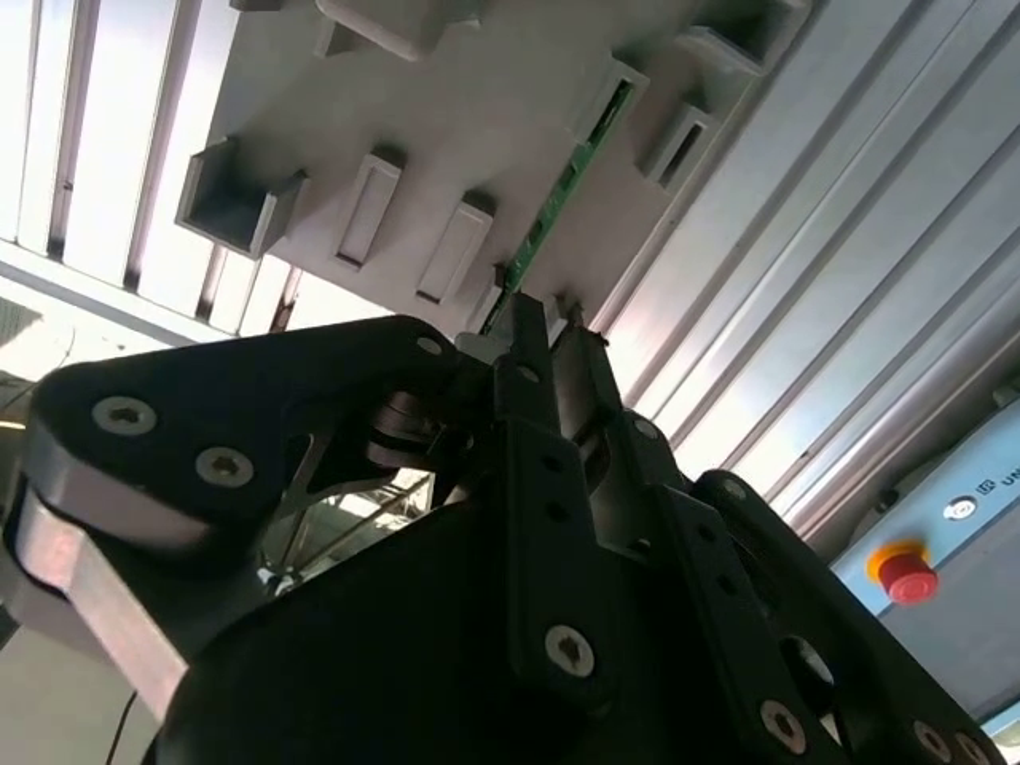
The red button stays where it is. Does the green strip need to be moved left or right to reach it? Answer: Right
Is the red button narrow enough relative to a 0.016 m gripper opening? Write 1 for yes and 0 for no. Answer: 0
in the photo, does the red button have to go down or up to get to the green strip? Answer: Up
